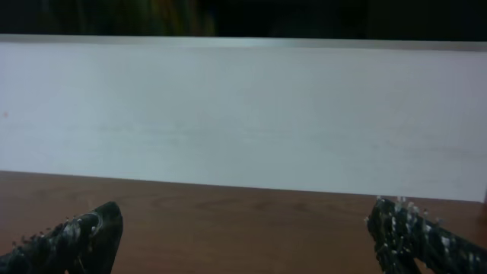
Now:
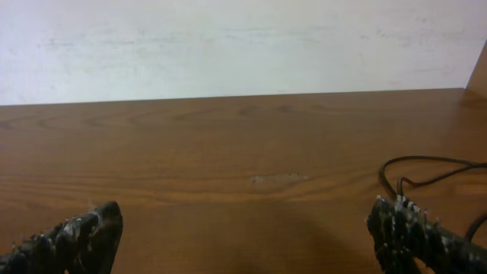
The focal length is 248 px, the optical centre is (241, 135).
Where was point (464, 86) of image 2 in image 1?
[480, 200]
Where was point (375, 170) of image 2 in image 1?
out of view
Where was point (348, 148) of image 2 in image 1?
[363, 258]
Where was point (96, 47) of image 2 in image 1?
[139, 133]
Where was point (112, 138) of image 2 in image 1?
[137, 218]
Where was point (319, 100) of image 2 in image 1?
[335, 200]
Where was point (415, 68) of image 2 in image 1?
[427, 178]
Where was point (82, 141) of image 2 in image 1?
hidden
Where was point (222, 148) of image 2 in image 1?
[239, 243]
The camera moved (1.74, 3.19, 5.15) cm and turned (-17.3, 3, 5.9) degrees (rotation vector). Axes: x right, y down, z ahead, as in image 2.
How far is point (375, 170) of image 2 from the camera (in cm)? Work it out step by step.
Match in image 1: out of view, so can't triangulate
Depth by eye ≈ 36.9 cm
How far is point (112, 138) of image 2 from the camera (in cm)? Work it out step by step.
Match in image 1: (137, 218)
Lens distortion: small
Without the rotation = (137, 218) rotated by (17.3, -3, -5.9) degrees = (133, 152)
Parallax in x = 133 - 112 = 21 px
Pixels from centre = 133 - 241 = -108 px
Depth = (focal length * move right - pixels from centre * move ahead) / parallax = (248 * 1.74 - (-108) * 5.15) / 21 = (431.52 - (-556.2)) / 21 = 987.72 / 21 = 47.0 cm
